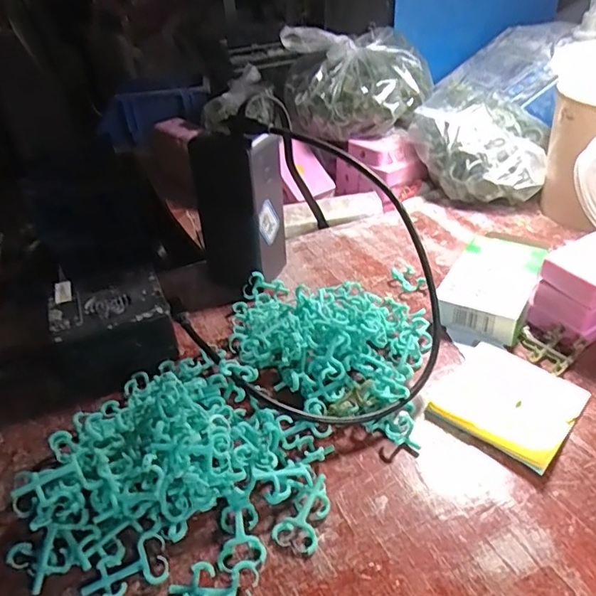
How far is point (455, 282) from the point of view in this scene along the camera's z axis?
0.394m

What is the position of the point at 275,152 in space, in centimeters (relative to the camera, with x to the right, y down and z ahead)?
(-1.6, -10.6, 38.5)

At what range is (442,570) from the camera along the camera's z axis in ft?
0.830

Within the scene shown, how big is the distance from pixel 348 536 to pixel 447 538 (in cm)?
5.0

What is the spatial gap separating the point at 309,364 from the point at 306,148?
0.335 metres

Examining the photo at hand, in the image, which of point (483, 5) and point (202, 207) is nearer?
point (202, 207)

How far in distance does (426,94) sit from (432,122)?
0.203ft

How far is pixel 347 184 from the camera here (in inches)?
23.76

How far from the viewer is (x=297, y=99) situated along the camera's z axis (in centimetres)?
58.3

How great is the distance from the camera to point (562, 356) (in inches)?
14.02

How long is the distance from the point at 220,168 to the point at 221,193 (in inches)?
0.75

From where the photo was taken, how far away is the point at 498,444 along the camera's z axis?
0.304 metres

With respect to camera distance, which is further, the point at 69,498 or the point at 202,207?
the point at 202,207

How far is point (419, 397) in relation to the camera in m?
0.335

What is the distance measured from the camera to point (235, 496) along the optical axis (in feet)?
0.900

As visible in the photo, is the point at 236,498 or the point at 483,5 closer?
the point at 236,498

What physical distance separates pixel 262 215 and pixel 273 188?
0.86 inches

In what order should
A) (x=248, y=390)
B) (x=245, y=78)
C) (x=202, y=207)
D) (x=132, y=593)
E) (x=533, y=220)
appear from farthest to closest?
1. (x=245, y=78)
2. (x=533, y=220)
3. (x=202, y=207)
4. (x=248, y=390)
5. (x=132, y=593)

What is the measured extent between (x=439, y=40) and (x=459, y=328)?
0.461 m

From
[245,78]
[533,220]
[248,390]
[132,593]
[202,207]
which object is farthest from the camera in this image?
[245,78]

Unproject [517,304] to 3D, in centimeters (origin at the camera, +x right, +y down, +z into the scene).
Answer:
(15.6, 0.4, 37.3)

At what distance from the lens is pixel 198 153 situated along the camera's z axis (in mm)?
376

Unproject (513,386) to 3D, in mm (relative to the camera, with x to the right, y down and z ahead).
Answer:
(140, 57, 341)
